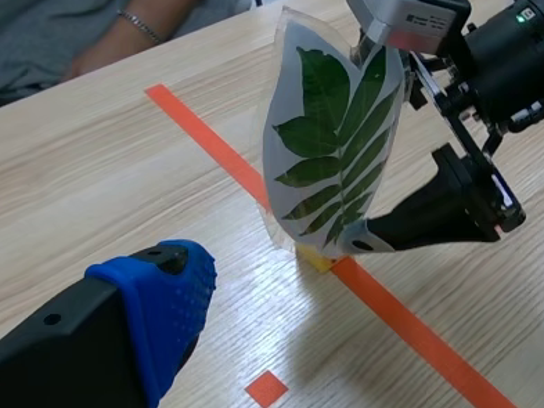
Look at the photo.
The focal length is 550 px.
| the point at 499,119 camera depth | 0.272 metres |
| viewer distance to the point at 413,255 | 0.407 metres |
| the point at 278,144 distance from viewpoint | 0.279 metres |
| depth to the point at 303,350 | 0.360 metres |
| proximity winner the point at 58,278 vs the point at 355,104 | The point at 355,104 |
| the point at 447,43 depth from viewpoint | 0.257 metres |
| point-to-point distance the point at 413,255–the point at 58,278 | 0.264 metres |
